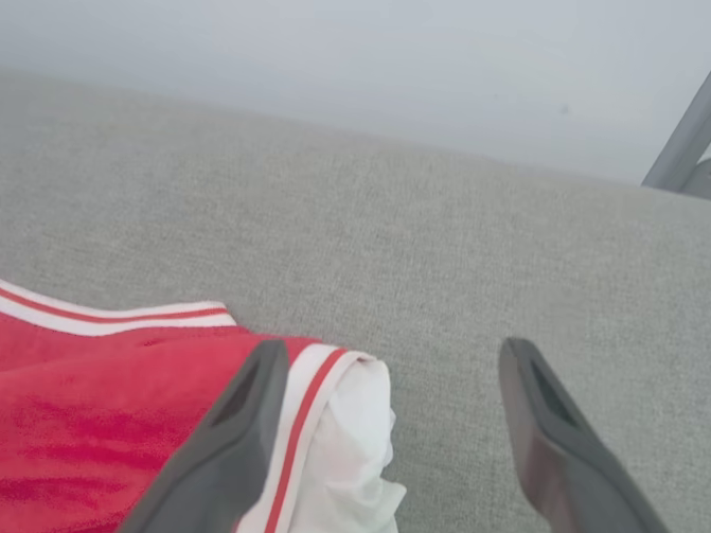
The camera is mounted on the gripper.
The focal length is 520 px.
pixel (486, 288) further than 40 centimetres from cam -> no
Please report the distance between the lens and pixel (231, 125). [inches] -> 14.8 inches
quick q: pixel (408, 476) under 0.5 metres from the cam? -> yes
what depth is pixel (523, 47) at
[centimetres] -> 44.7 centimetres
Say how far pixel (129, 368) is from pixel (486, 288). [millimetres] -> 185 millimetres
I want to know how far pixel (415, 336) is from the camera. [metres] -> 0.268 metres
